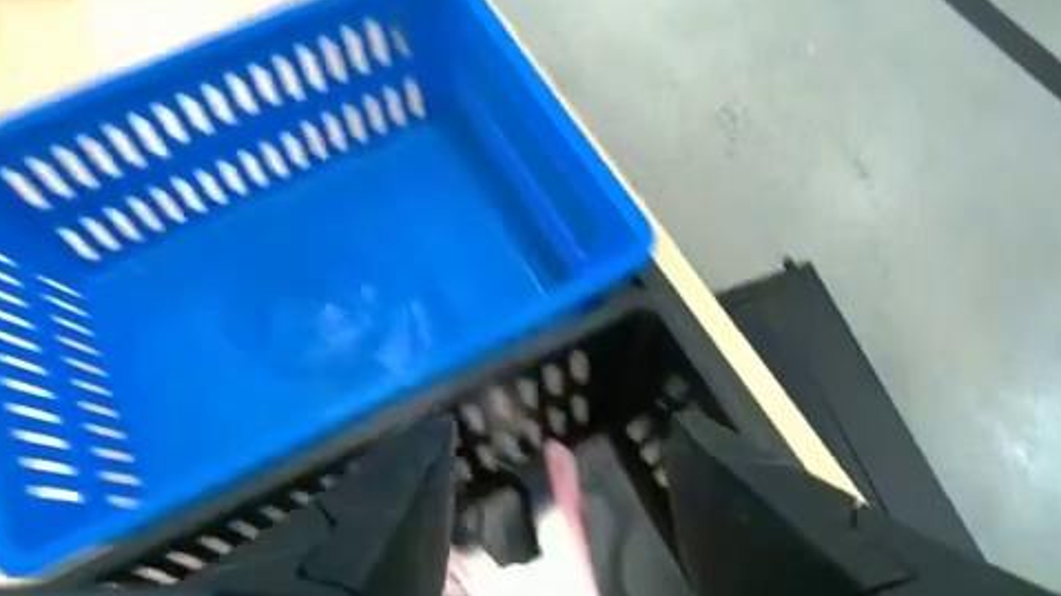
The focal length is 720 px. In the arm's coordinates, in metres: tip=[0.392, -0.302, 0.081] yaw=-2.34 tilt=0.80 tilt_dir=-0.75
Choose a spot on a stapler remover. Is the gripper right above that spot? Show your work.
Stapler remover: at (541, 588)
Spot straight below the gripper: (550, 533)
Gap right in the picture ≈ -0.003 m
Gap up in the picture ≈ -0.013 m
Picture right, in the arm's axes = (cos(yaw), sin(yaw)) = (cos(-2.34), sin(-2.34)) = (-0.696, -0.718)
Picture up, in the arm's axes = (-sin(yaw), cos(yaw)) = (0.718, -0.696)
Move = gap right × picture right + gap up × picture up = -0.003 × (-0.696, -0.718) + (-0.013) × (0.718, -0.696) = (-0.007, 0.011) m
New position = tip + move = (0.392, -0.302) + (-0.007, 0.011) = (0.385, -0.291) m
Length of the move = √((-0.007)² + 0.011²) = 0.013 m
Lined up (within 0.02 m)? 0.013 < 0.02, so yes
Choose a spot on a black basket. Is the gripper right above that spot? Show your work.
Black basket: at (559, 388)
Spot straight below the gripper: (550, 533)
Gap right in the picture ≈ 0.002 m
Gap up in the picture ≈ 0.030 m
Picture right, in the arm's axes = (cos(yaw), sin(yaw)) = (cos(-2.34), sin(-2.34)) = (-0.696, -0.718)
Picture up, in the arm's axes = (-sin(yaw), cos(yaw)) = (0.718, -0.696)
Move = gap right × picture right + gap up × picture up = 0.002 × (-0.696, -0.718) + 0.030 × (0.718, -0.696) = (0.020, -0.022) m
New position = tip + move = (0.392, -0.302) + (0.020, -0.022) = (0.412, -0.324) m
Length of the move = √(0.020² + (-0.022)²) = 0.030 m
Lined up (within 0.02 m)? 0.030 ≥ 0.02, so no
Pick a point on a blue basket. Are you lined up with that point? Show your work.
Blue basket: at (240, 258)
Spot straight below the gripper: (550, 533)
Gap right in the picture ≈ -0.095 m
Gap up in the picture ≈ 0.085 m
Picture right, in the arm's axes = (cos(yaw), sin(yaw)) = (cos(-2.34), sin(-2.34)) = (-0.696, -0.718)
Picture up, in the arm's axes = (-sin(yaw), cos(yaw)) = (0.718, -0.696)
Move = gap right × picture right + gap up × picture up = -0.095 × (-0.696, -0.718) + 0.085 × (0.718, -0.696) = (0.127, 0.009) m
New position = tip + move = (0.392, -0.302) + (0.127, 0.009) = (0.519, -0.293) m
Length of the move = √(0.127² + 0.009²) = 0.127 m
Lined up (within 0.02 m)? 0.127 ≥ 0.02, so no
